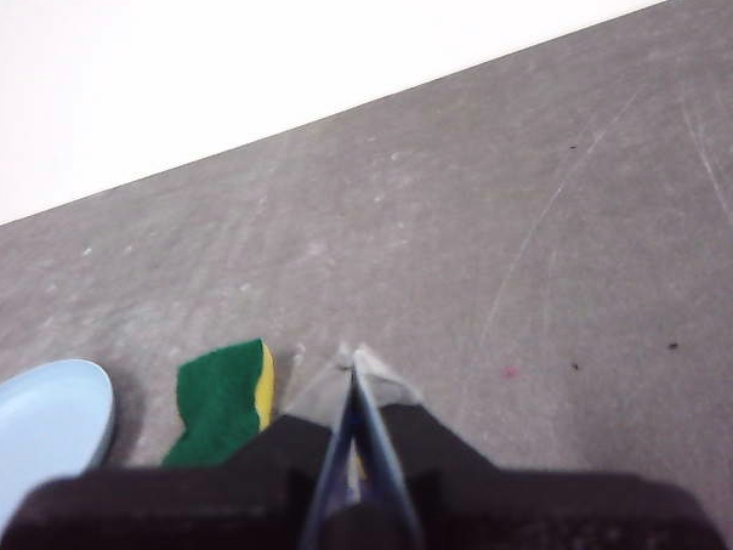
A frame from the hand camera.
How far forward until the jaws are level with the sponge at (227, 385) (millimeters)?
196 millimeters
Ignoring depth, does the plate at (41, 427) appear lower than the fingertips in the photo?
yes
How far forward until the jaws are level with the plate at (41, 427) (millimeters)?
256 millimeters
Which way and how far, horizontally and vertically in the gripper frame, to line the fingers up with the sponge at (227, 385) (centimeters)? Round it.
left 8 centimeters and down 14 centimeters
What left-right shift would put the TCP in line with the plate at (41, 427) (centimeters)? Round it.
left 26 centimeters
